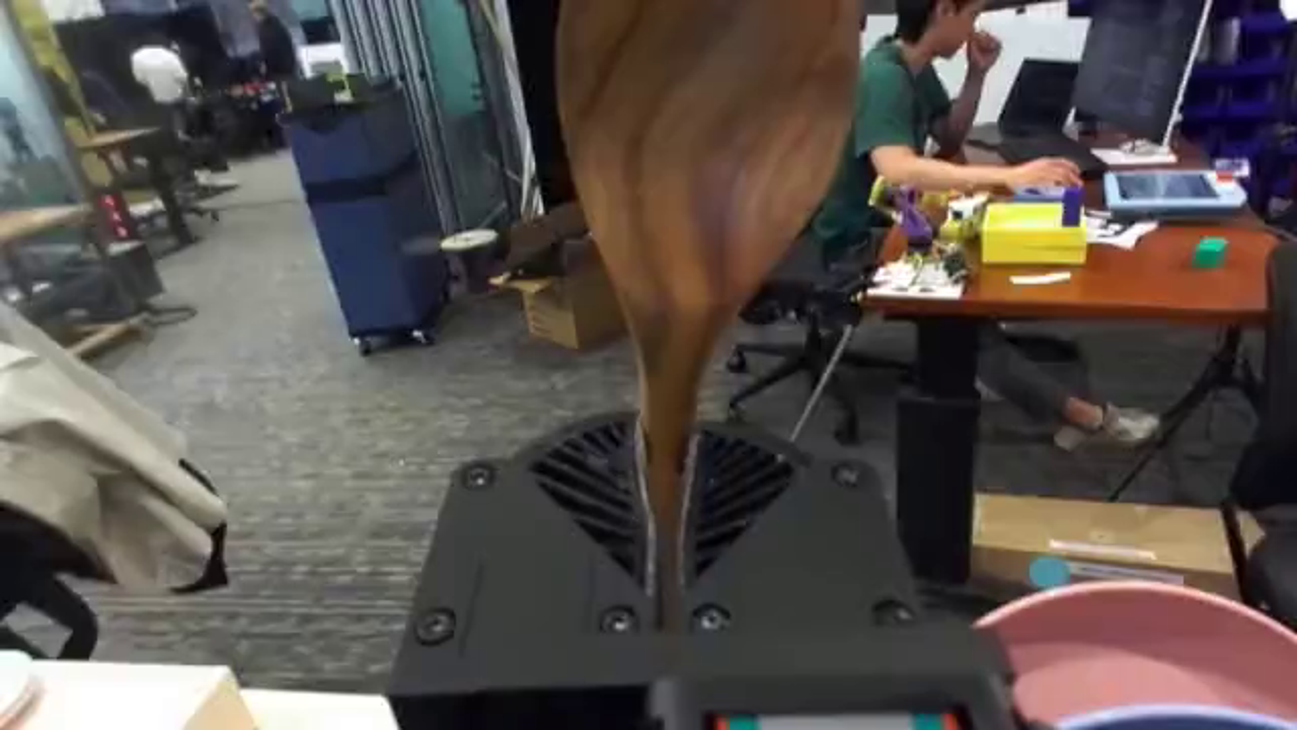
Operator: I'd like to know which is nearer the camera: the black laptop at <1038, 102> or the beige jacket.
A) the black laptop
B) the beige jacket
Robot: B
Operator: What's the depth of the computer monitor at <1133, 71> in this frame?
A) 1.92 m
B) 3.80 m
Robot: A
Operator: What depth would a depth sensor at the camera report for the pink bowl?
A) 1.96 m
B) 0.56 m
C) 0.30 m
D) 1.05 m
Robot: C
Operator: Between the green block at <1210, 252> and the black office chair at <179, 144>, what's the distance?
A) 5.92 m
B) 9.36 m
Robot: A
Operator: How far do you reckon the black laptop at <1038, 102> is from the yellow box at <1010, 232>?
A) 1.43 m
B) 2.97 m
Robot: A
